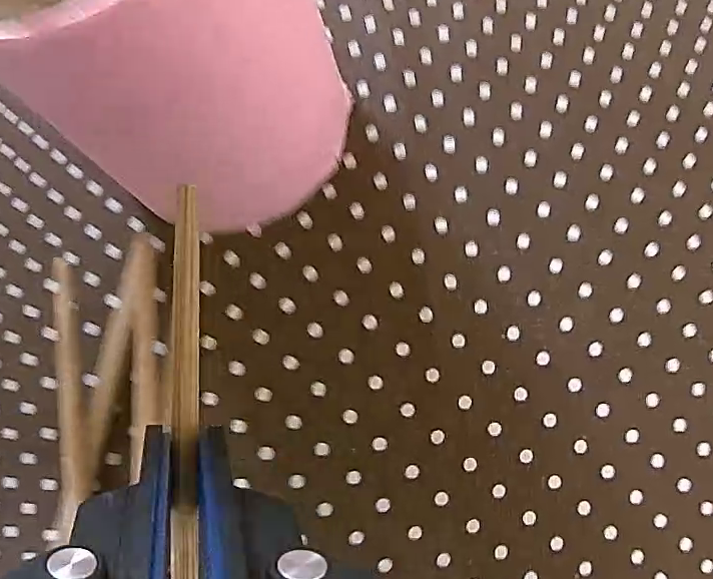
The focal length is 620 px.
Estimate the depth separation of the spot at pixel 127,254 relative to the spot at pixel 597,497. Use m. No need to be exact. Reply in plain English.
Depth difference is 0.03 m.
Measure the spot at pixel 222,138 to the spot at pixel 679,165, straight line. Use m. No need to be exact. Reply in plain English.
0.14 m or so.
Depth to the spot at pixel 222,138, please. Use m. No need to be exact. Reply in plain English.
0.14 m or so.
